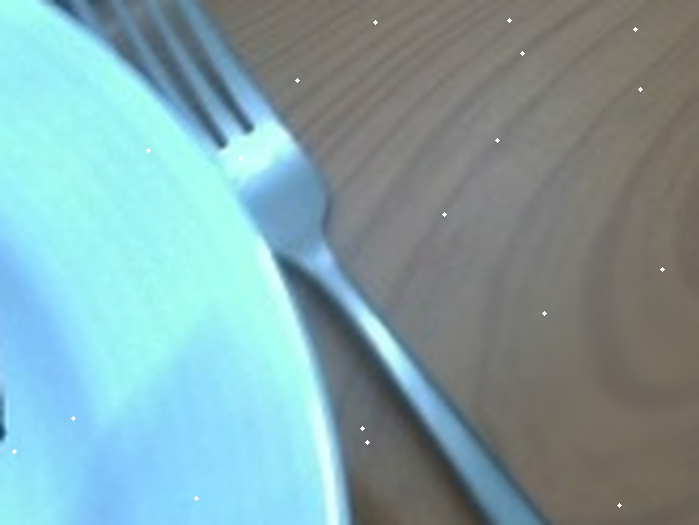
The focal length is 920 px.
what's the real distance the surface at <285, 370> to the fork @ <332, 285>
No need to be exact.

4 cm

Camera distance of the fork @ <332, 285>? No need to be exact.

16 cm

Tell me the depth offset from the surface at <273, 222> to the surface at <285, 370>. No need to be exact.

-4 cm

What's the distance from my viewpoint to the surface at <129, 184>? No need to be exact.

14 cm

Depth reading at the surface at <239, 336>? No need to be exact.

13 cm

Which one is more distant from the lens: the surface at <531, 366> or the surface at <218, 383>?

The surface at <531, 366>

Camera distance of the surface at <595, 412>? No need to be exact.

16 cm

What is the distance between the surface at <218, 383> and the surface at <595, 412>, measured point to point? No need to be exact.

7 cm

